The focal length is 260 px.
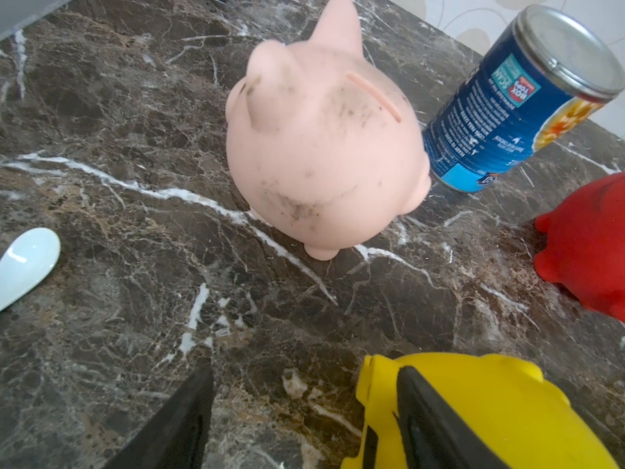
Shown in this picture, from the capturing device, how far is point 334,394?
16.4 cm

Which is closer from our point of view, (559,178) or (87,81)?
(87,81)

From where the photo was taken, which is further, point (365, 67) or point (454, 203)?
point (454, 203)

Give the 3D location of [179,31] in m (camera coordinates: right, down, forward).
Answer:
(-0.127, -0.181, 0.244)

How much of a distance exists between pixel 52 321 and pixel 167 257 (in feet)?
0.209

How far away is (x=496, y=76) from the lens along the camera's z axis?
19.7 cm

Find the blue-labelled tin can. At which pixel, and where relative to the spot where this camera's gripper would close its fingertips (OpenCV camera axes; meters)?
(518, 102), offset (0.149, -0.138, 0.096)

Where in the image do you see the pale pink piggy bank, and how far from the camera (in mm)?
[320, 142], 116 mm

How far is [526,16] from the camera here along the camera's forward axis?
18.5 centimetres

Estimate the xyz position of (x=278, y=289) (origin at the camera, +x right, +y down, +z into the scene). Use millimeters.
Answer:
(-23, 35, 179)

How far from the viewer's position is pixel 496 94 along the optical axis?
19.9 cm

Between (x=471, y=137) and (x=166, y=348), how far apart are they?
26.7 cm

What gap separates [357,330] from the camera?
184 mm

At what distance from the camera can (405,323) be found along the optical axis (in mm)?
196

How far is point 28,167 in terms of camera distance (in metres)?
0.162

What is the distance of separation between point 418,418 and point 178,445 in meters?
0.068

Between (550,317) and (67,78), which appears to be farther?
(550,317)

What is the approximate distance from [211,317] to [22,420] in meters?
0.094

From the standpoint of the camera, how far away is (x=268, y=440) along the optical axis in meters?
0.146

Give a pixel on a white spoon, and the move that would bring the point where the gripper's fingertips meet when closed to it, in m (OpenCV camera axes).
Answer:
[3,280], offset (-0.159, -0.028, 0.036)
